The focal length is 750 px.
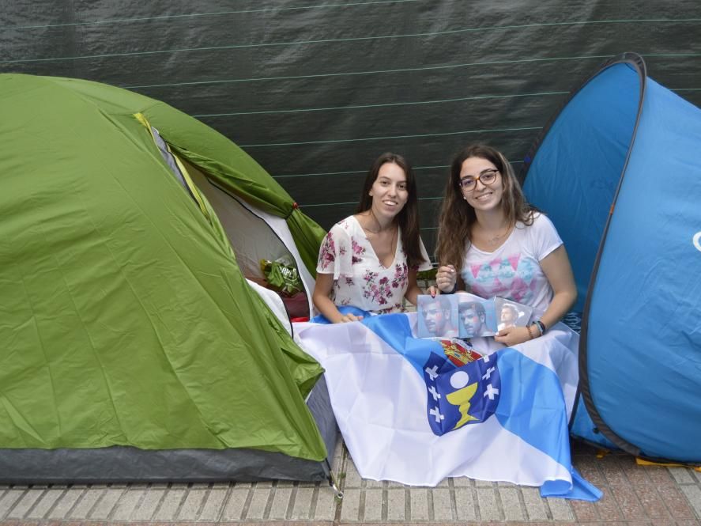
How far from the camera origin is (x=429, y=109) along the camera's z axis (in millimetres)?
4931

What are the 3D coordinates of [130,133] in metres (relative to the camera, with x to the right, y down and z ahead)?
(-0.90, -0.53, 3.04)

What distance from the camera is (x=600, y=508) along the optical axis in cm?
257

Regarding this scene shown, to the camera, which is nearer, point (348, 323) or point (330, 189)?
point (348, 323)

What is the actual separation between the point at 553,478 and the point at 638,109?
164 cm

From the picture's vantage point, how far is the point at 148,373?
2759 mm

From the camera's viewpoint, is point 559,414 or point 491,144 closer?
point 559,414

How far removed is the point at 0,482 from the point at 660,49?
441 cm

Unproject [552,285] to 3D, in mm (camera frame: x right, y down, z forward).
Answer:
(856, 94, 3170)

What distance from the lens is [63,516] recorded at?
267cm

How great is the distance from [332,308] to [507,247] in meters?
0.84

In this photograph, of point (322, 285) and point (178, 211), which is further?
point (322, 285)

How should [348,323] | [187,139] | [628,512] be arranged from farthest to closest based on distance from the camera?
[187,139] > [348,323] > [628,512]

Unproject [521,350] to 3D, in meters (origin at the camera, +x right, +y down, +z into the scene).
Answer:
(0.67, 0.34, 2.92)

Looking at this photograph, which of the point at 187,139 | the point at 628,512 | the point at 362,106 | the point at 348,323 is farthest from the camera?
the point at 362,106

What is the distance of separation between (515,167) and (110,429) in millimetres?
3243

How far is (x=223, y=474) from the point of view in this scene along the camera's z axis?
2797mm

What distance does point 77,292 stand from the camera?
274cm

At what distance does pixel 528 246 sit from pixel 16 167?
2071 millimetres

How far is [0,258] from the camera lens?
8.98 feet

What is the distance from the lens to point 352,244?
348 centimetres

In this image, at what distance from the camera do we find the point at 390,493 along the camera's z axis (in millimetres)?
2714

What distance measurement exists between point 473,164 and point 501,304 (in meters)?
0.61
